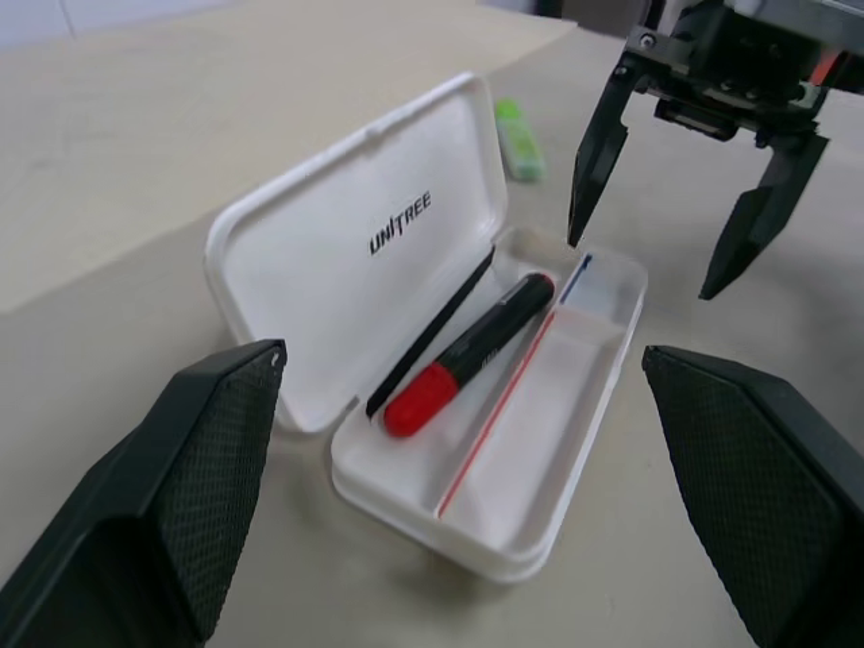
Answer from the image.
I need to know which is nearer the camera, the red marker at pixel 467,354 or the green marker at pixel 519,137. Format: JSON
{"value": "red marker"}
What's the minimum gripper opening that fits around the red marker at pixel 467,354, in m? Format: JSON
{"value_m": 0.014}
